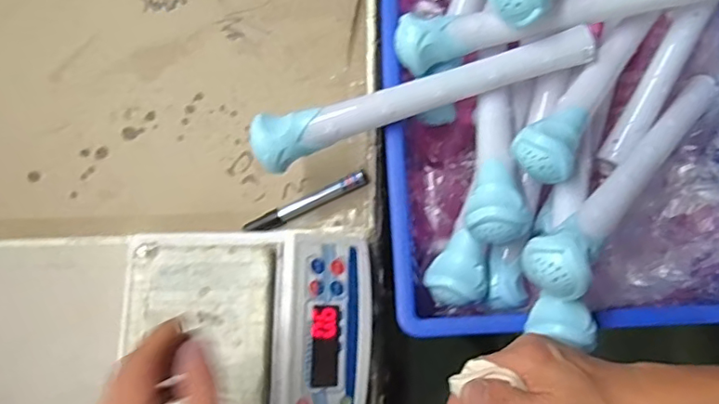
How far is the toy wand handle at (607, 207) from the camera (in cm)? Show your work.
Edge pixels: (698, 75), (551, 297)
Physical span across the view ~ 23.9 cm
Apparent span = sqrt((698 - 551)**2 + (297 - 75)**2) = 266 px
Focal length ~ 560 px
Depth = focal length * physical span / apparent span = 560 * 23.9 / 266 = 50.3 cm
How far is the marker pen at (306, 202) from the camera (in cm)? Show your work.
Edge pixels: (246, 231), (366, 174)
Physical span across the view ~ 14.0 cm
Apparent span = sqrt((366 - 246)**2 + (231 - 174)**2) = 133 px
Depth = focal length * physical span / apparent span = 560 * 14.0 / 133 = 58.9 cm
